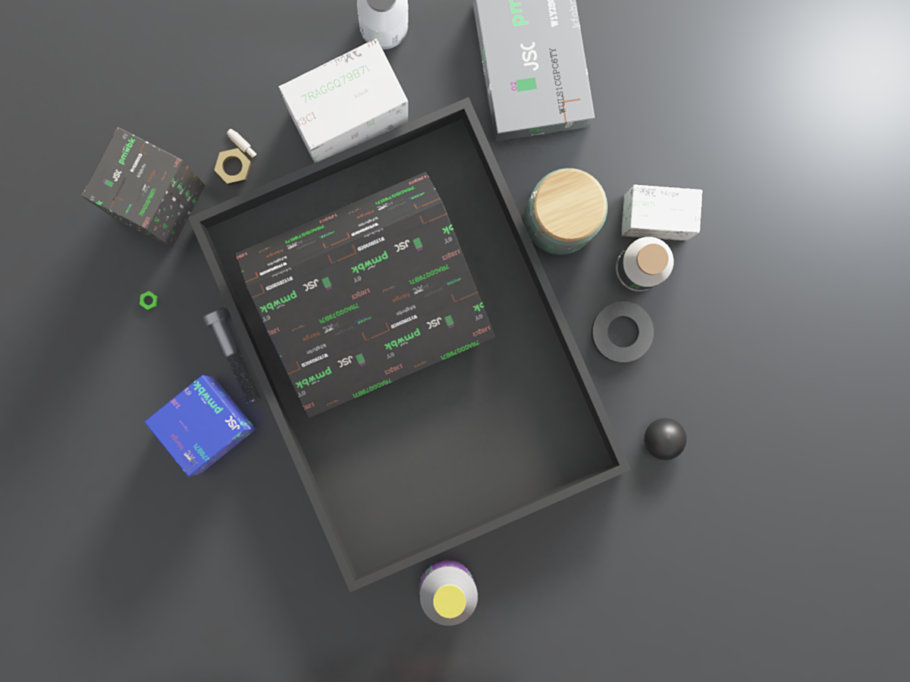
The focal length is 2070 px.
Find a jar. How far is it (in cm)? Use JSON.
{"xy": [565, 211], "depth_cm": 197.4}
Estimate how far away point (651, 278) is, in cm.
201.1
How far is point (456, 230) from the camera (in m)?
2.106
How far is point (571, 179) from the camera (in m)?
1.975
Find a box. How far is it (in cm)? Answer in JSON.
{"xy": [144, 187], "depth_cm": 189.6}
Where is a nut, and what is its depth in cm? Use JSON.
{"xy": [144, 296], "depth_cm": 209.1}
